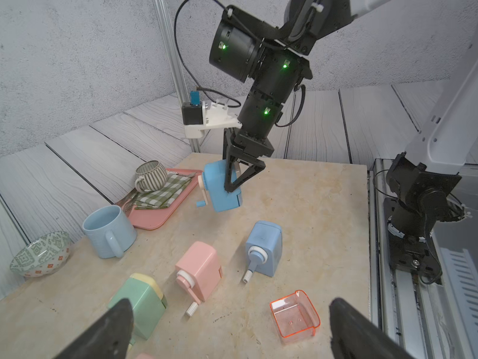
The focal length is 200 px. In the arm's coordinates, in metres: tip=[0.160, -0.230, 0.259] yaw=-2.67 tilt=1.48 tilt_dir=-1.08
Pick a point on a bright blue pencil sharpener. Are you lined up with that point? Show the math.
Bright blue pencil sharpener: at (220, 186)
Going straight down, the gripper lands: below the picture
Gap right in the picture ≈ -0.023 m
Gap up in the picture ≈ 0.253 m
Picture right, in the arm's axes = (cos(yaw), sin(yaw)) = (cos(-2.67), sin(-2.67)) = (-0.891, -0.454)
Picture up, in the arm's axes = (-sin(yaw), cos(yaw)) = (0.454, -0.891)
Move = gap right · picture right + gap up · picture up = -0.023 · (-0.891, -0.454) + 0.253 · (0.454, -0.891) = (0.135, -0.215) m
New position = tip + move = (0.160, -0.230) + (0.135, -0.215) = (0.295, -0.445) m
Distance to move = √(0.135² + (-0.215)²) = 0.254 m
Lined up (within 0.02 m)? 0.254 ≥ 0.02, so no
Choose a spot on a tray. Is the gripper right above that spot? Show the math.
Tray: at (295, 316)
Going straight down, the gripper lands: below the picture
Gap right in the picture ≈ 0.072 m
Gap up in the picture ≈ 0.116 m
Picture right, in the arm's axes = (cos(yaw), sin(yaw)) = (cos(-2.67), sin(-2.67)) = (-0.891, -0.454)
Picture up, in the arm's axes = (-sin(yaw), cos(yaw)) = (0.454, -0.891)
Move = gap right · picture right + gap up · picture up = 0.072 · (-0.891, -0.454) + 0.116 · (0.454, -0.891) = (-0.011, -0.136) m
New position = tip + move = (0.160, -0.230) + (-0.011, -0.136) = (0.149, -0.366) m
Distance to move = √((-0.011)² + (-0.136)²) = 0.136 m
Lined up (within 0.02 m)? 0.136 ≥ 0.02, so no
